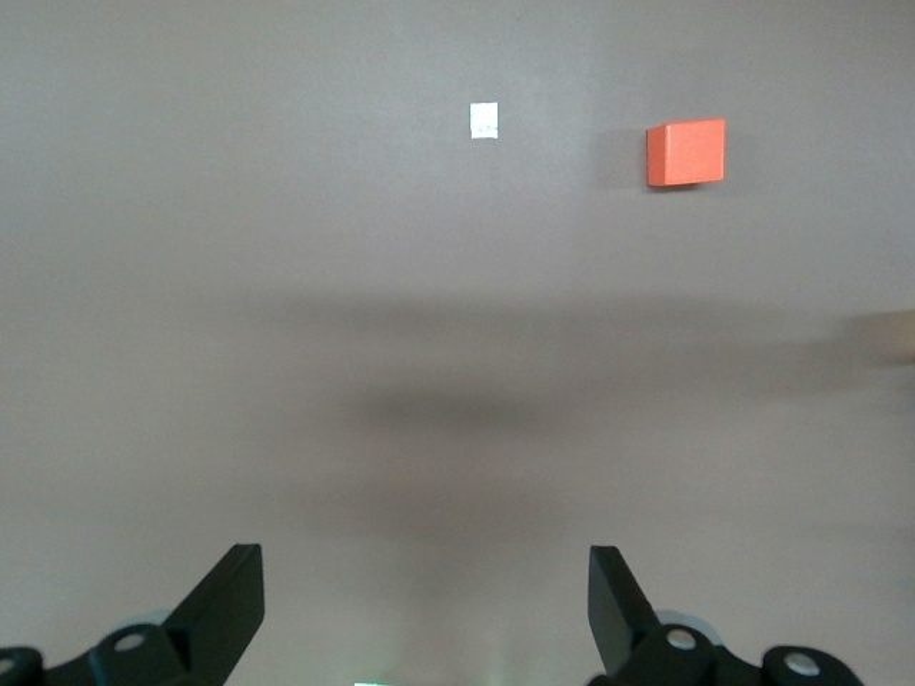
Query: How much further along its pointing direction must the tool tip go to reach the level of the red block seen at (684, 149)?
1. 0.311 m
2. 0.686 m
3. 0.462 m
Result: 1
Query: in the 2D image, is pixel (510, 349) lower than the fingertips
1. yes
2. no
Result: 2
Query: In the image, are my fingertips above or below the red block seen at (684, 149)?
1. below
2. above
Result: 1
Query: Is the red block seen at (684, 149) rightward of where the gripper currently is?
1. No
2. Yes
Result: 2
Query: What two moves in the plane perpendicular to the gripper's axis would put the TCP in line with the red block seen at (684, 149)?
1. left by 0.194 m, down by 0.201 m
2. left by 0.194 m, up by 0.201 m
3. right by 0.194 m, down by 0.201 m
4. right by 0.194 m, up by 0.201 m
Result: 4
